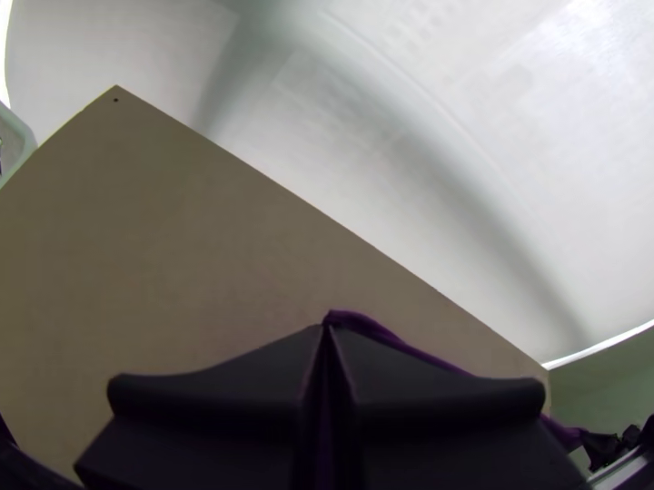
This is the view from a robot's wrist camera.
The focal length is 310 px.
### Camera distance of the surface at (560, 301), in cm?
62.3 centimeters.

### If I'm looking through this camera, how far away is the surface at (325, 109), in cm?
38.5 centimeters.

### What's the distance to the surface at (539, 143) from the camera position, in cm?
35.0 centimeters.

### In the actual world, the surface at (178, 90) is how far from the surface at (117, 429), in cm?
46.4 centimeters.

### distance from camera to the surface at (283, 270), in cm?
34.6 centimeters.

